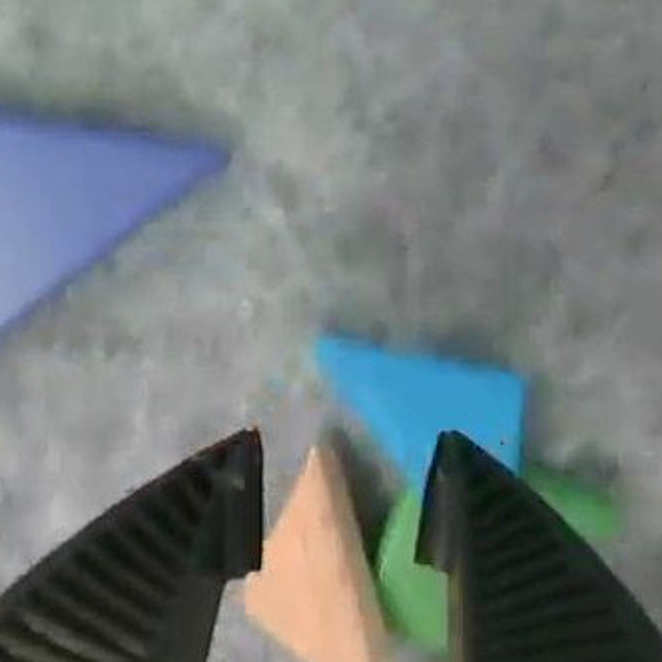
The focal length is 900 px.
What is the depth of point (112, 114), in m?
0.139
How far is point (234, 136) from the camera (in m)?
0.140
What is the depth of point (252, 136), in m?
0.140
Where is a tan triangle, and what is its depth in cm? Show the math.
Location: (320, 587)
Edge pixels: (248, 616), (374, 583)
Size in pixels = √((374 - 248)² + (616 - 583)²) = 130 px
Real size ≈ 2.3 cm
Distance from the camera = focal length · real size / size in pixels = 900 · 2.3 / 130 = 15.9 cm
